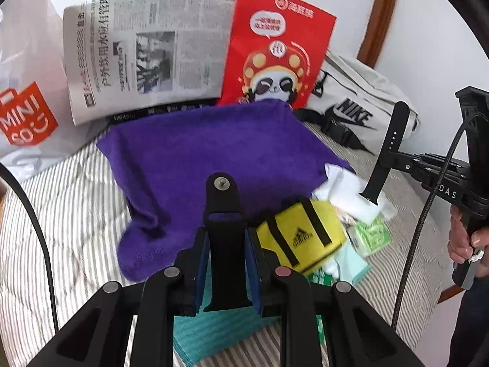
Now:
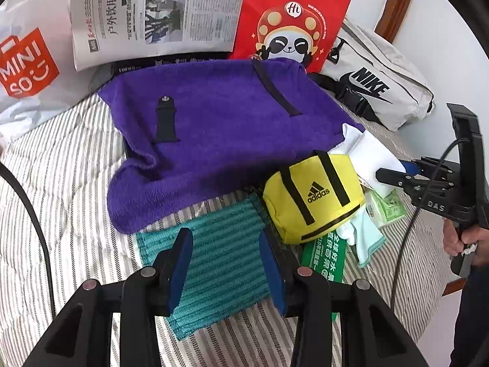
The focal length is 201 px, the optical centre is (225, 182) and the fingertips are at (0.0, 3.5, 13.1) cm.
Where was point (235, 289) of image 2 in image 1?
[233, 324]
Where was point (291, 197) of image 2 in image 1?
[278, 243]
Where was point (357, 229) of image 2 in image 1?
[339, 265]
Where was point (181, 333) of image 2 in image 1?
[189, 363]
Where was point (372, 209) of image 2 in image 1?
[357, 242]
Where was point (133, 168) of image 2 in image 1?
[138, 228]
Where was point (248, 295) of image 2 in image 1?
[245, 328]
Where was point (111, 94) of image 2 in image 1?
[108, 145]
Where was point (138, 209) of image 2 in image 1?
[145, 263]
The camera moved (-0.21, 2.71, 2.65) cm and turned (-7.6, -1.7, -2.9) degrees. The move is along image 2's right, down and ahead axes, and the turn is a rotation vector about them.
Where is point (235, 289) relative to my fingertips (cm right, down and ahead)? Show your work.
Match in image 1: (233, 324)
Lens distortion: too large to triangulate
Estimated depth ≈ 13.8 cm
Right of the camera ≈ 0.7 cm
Down from the camera ≈ 8.2 cm
From the fingertips = (right, down, depth) − fingertips = (0.7, 8.2, 13.8) − (0.0, 3.5, 13.1) = (0.7, 4.7, 0.7) cm
Would the fingertips close on that exact spot? no
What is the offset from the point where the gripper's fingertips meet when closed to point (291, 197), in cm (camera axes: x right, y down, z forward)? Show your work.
Match in image 1: (278, 243)
Lens distortion: too large to triangulate
Estimated depth ≈ 18.0 cm
Right of the camera ≈ 6.2 cm
Down from the camera ≈ 1.4 cm
From the fingertips = (right, down, depth) − fingertips = (6.2, 1.4, 18.0) − (0.0, 3.5, 13.1) = (6.2, -2.1, 4.9) cm
Would the fingertips close on that exact spot? no
